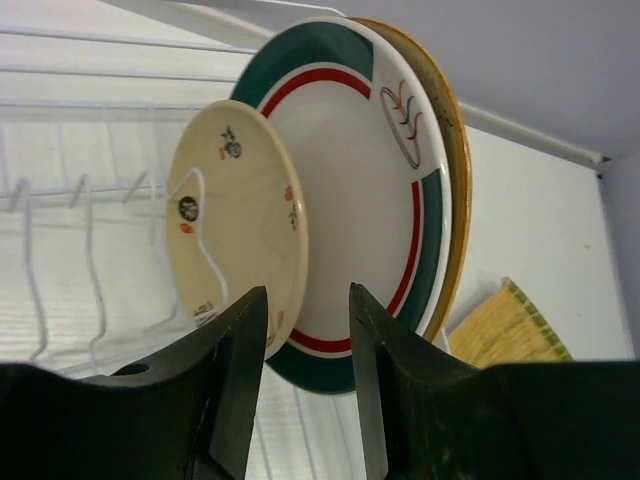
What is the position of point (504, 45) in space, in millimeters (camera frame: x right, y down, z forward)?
(186, -201, 398)

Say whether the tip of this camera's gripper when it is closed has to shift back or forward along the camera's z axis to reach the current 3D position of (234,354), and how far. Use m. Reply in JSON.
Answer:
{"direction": "back", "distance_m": 0.058}

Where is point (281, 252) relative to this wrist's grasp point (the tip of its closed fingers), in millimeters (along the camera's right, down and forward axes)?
(-15, -14, 48)

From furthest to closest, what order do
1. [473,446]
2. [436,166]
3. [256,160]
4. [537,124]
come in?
[537,124]
[256,160]
[436,166]
[473,446]

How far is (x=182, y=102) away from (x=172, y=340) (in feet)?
0.62

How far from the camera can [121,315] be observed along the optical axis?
26.7 cm

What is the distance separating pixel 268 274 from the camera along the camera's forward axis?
0.670ft

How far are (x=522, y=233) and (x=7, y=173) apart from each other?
50.3cm

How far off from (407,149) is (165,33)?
0.27 meters

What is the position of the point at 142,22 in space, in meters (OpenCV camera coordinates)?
(-0.149, -0.183, 0.324)

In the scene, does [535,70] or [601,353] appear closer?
[535,70]

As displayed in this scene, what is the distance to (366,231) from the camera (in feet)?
0.65

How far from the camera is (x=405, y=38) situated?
161mm

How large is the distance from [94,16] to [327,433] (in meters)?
0.38

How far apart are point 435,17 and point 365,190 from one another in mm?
266

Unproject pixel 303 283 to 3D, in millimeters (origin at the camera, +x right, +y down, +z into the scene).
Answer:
(-9, 19, 184)

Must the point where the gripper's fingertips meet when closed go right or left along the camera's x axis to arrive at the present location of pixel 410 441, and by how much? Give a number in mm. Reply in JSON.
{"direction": "right", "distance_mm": 19}

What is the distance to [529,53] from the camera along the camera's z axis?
40.8 cm

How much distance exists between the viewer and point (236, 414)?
0.312 ft

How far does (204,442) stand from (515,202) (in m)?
0.50

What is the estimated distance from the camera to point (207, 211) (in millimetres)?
242

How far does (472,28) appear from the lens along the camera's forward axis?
37.7 centimetres

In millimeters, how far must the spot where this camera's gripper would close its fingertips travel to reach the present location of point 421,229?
56

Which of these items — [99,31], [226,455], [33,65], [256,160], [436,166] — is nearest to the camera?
[226,455]

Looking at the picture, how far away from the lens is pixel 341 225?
0.693 feet

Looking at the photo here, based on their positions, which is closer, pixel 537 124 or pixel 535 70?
pixel 535 70

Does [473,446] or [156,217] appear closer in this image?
[473,446]
